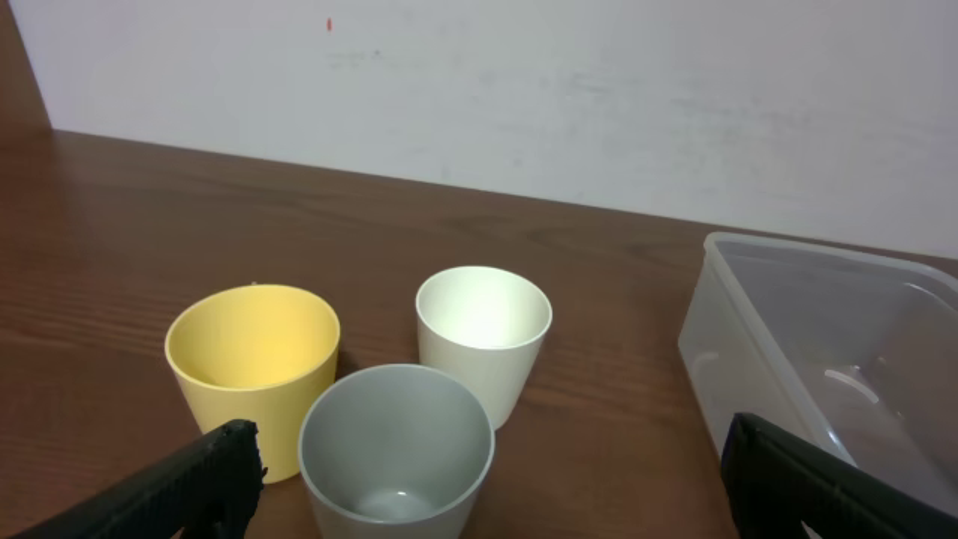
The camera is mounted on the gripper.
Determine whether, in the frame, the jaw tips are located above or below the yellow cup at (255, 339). Below.
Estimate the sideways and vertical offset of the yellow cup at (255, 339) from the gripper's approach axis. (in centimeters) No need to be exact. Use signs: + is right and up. (-13, -8)
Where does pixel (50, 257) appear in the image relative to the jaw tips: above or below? Above.
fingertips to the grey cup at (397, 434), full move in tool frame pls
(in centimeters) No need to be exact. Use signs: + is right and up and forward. (-4, -11, 11)
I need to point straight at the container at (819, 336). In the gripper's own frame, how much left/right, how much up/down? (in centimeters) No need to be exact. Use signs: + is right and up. (27, -14)
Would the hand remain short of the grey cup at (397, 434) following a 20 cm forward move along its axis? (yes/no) No.
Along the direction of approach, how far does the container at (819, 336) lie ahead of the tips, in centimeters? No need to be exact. 25
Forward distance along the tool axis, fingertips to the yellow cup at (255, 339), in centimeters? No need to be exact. 15
